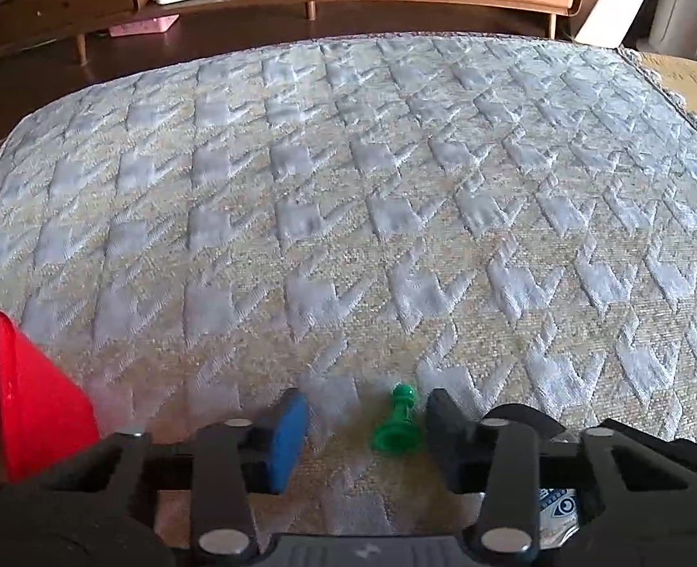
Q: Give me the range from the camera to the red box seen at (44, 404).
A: 12.4 centimetres
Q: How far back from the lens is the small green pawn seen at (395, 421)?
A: 15.7 centimetres
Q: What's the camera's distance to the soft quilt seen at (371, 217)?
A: 22.5 centimetres
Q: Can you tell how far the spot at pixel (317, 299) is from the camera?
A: 19.8 centimetres
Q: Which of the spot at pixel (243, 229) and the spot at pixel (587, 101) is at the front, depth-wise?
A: the spot at pixel (243, 229)
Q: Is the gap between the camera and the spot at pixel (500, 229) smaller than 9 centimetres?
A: no
